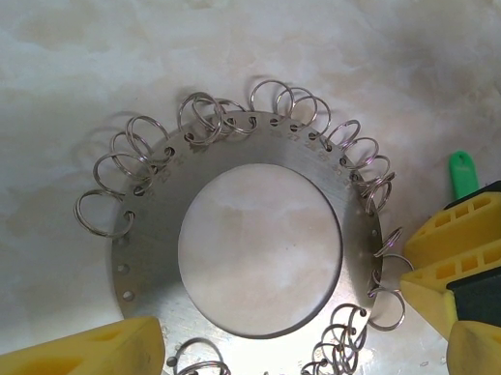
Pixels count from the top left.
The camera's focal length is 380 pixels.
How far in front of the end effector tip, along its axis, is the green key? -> 16.9 cm.
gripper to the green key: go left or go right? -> Right.
